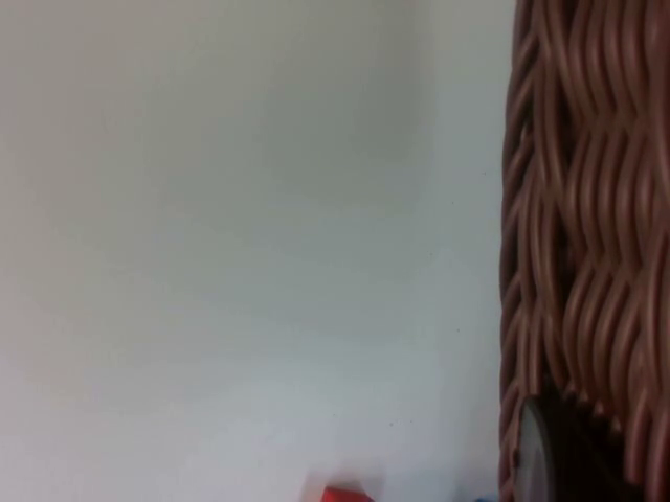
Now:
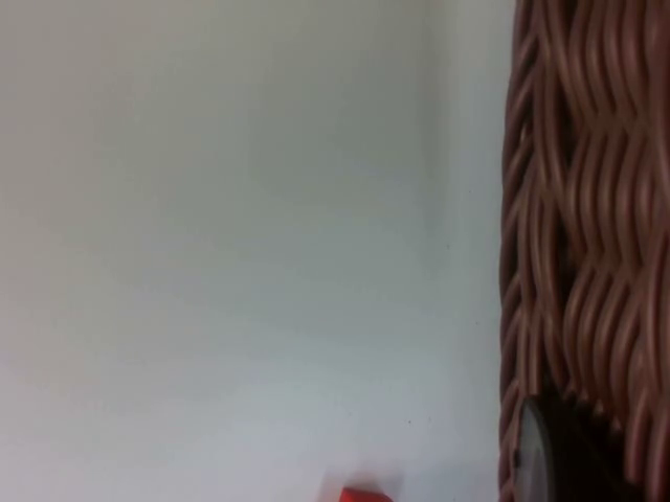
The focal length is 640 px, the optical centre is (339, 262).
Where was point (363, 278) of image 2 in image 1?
[350, 280]
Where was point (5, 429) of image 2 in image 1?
out of view
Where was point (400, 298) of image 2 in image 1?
[386, 300]
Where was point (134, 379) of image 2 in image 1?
[122, 371]
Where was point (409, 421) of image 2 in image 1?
[393, 423]
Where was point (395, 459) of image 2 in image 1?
[378, 459]
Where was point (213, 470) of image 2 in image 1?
[197, 464]
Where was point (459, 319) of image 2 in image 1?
[444, 323]
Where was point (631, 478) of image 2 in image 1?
on the gripper
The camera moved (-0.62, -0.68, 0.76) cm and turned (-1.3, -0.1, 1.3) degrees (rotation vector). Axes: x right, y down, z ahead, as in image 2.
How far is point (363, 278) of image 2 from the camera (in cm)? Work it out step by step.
Same point in image 1: (350, 280)
Lens distortion: small
Corrected for the turn = (350, 280) rotated by (1.3, 0.1, -1.3) degrees = (351, 265)
Disparity in y = 265 − 278 = -13 px
Pixels from centre = 265 − 262 = 3 px
Depth = (focal length × move down − pixels from centre × move ahead) / disparity = (640 × (-0.68) − 3 × 0.76) / (-13) = (-435.2 − 2.28) / (-13) = -437.48 / (-13) = 33.7 cm
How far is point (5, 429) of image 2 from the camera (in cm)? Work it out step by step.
Same point in image 1: out of view, so can't triangulate
Depth ≈ 27.5 cm
